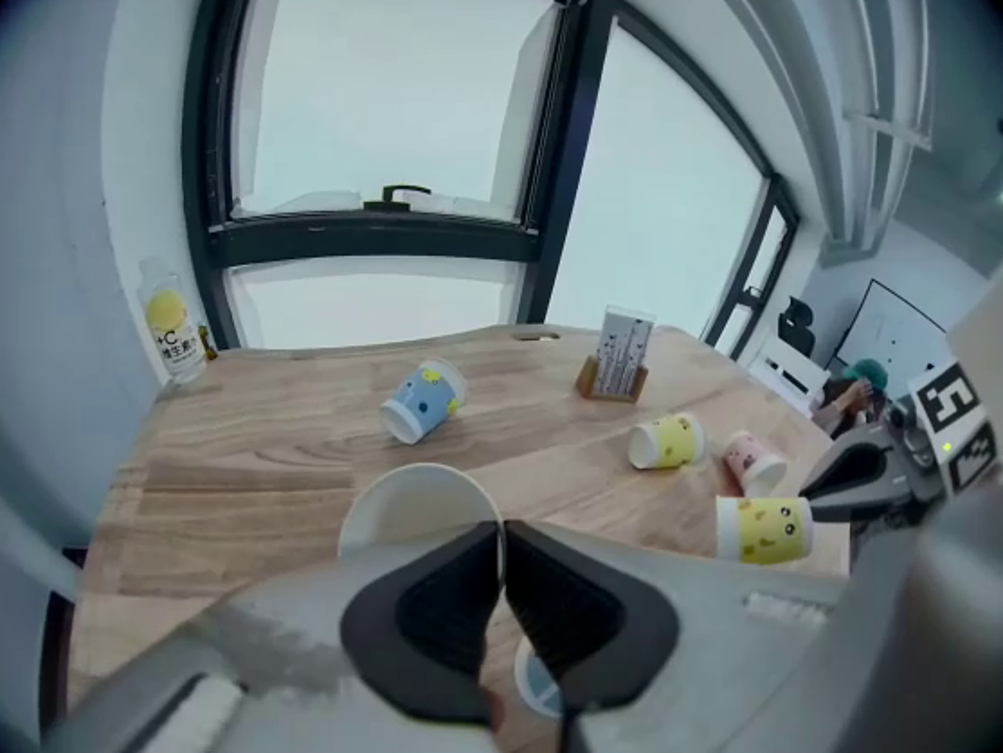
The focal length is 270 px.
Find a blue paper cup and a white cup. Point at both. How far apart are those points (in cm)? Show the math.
Blue paper cup: pixel (434, 391), depth ≈ 28.0 cm
White cup: pixel (418, 499), depth ≈ 12.0 cm
Gap across the image ≈ 5.3 cm
Depth gap = 28.0 - 12.0 = 16.0 cm
Total distance = √(gap across the image² + depth gap²) = √(5.3² + 16.0²) = 16.9 cm
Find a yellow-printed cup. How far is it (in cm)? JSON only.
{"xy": [670, 442], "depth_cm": 28.1}
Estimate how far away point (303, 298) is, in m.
0.627
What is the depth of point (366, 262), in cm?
64.7
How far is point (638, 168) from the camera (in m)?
0.754
